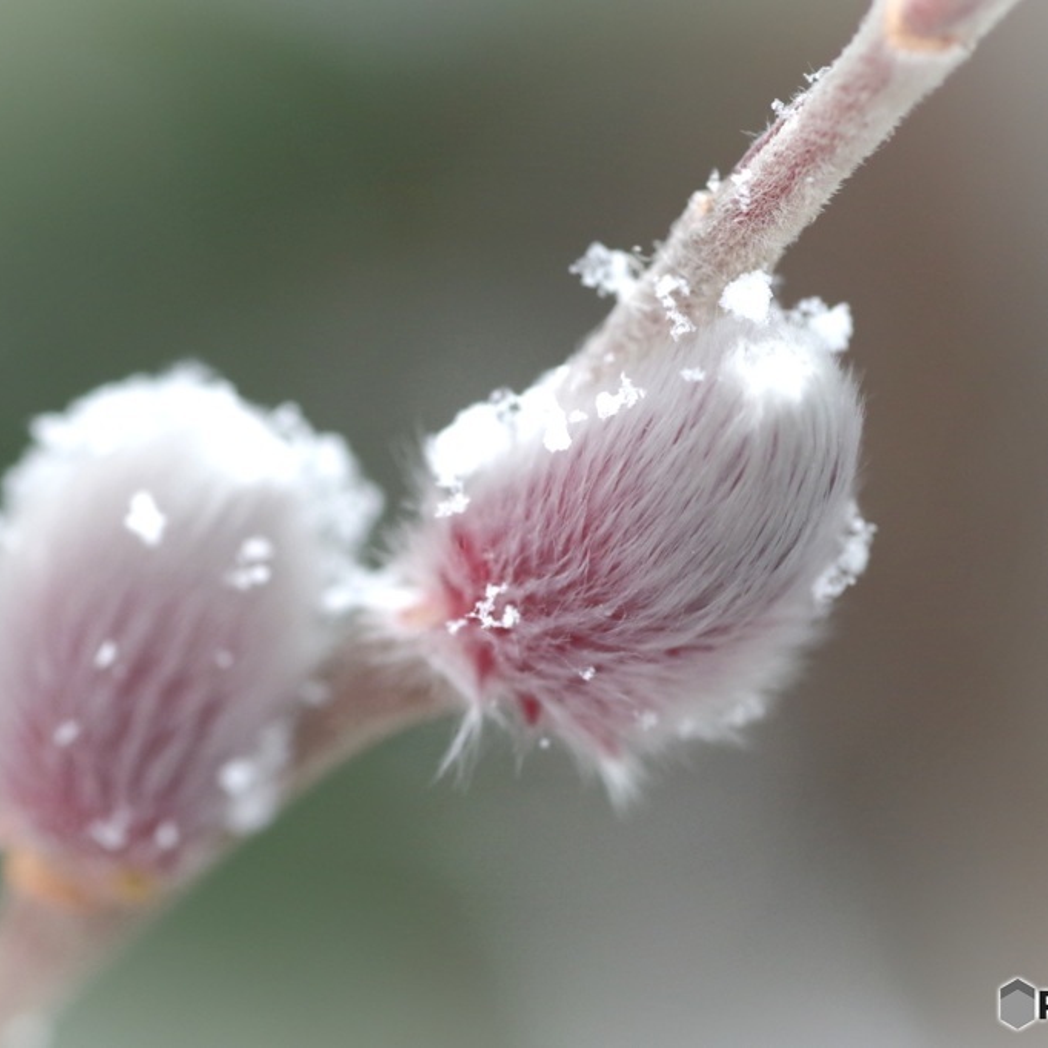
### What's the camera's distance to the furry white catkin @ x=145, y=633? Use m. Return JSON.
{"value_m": 0.052}

